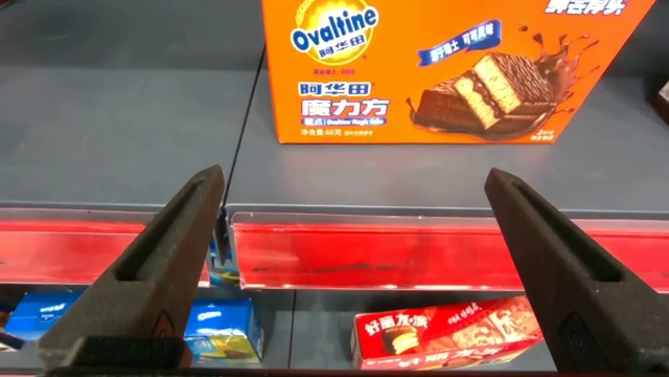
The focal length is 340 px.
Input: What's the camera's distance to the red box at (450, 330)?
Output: Around 447 mm.
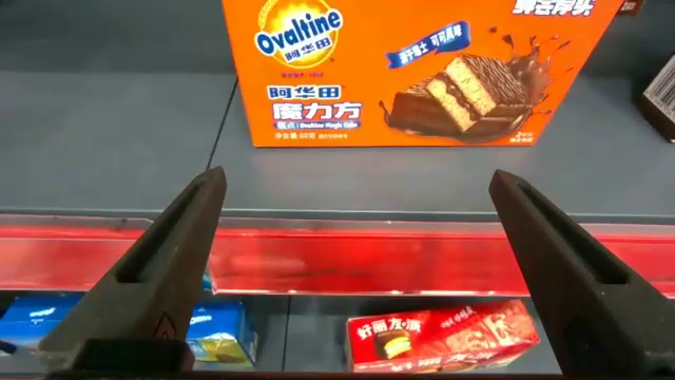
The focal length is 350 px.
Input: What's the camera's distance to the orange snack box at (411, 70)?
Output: Around 182 mm.
